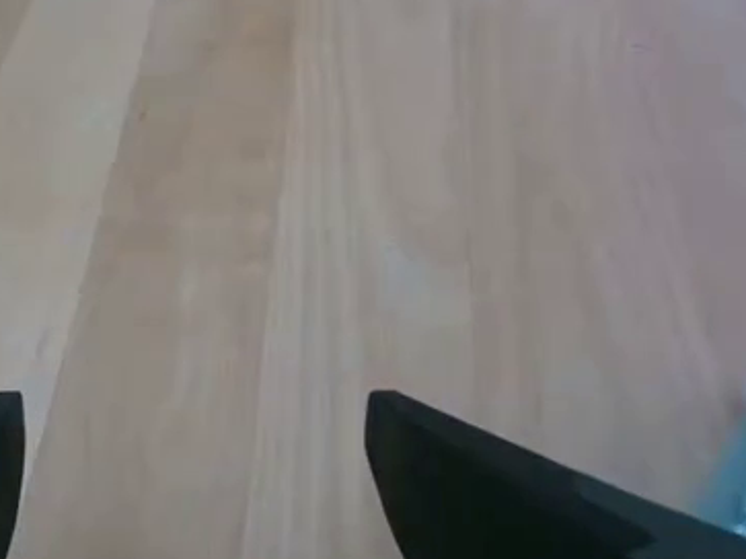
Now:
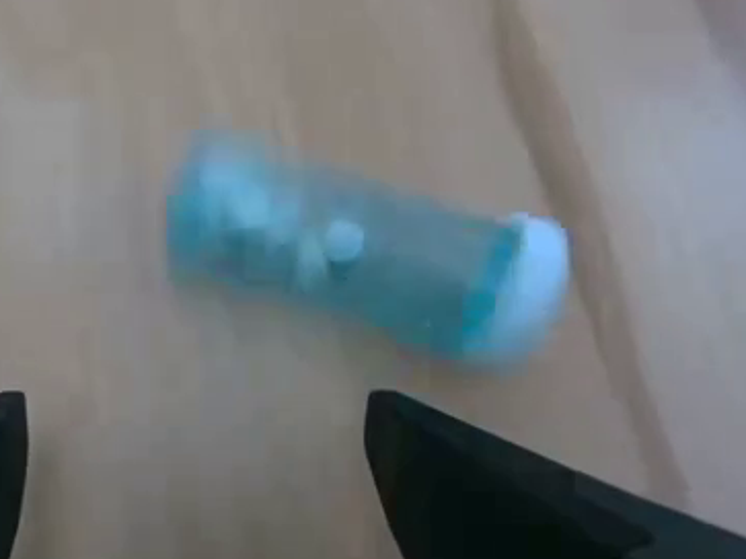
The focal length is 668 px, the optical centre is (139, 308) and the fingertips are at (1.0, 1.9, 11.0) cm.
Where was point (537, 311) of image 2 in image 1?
out of view
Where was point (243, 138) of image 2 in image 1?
[635, 313]
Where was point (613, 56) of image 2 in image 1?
out of view
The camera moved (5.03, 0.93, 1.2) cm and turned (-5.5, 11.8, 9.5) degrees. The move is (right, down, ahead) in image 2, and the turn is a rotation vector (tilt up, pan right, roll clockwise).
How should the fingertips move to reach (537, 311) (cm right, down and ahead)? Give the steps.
Same point in image 1: out of view, so can't triangulate
Depth by eye ≈ 11.9 cm
Right of the camera = (x - centre x) * depth / focal length = (537 - 139) * 11.9 / 668 = 7.1 cm
Down from the camera = (y - centre y) * depth / focal length = (311 - 308) * 11.9 / 668 = 0.1 cm
From the fingertips = (right, down, depth) - fingertips = (7.1, 0.1, 11.9) - (1.0, 1.9, 11.0) = (6.1, -1.8, 0.9) cm
Between the fingers? no
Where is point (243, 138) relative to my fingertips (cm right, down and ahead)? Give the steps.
Same point in image 1: (635, 313)
Lens distortion: small
With the camera's turn undone = (635, 313) rotated by (5.5, -11.8, -9.5) degrees = (441, 189)
Shift in x = 441 - 243 = 198 px
Pixels from centre = 441 - 139 = 302 px
Depth = (focal length * move right - pixels from centre * move ahead) / shift = (668 * 5.03 - 302 * 1.2) / 198 = (3360.04 - 362.4) / 198 = 2997.64 / 198 = 15.1 cm
Right of the camera = (x - centre x) * depth / focal length = (243 - 139) * 15.1 / 668 = 2.4 cm
Down from the camera = (y - centre y) * depth / focal length = (138 - 308) * 15.1 / 668 = -3.8 cm
From the fingertips = (right, down, depth) - fingertips = (2.4, -3.8, 15.1) - (1.0, 1.9, 11.0) = (1.4, -5.7, 4.1) cm
Between the fingers? no
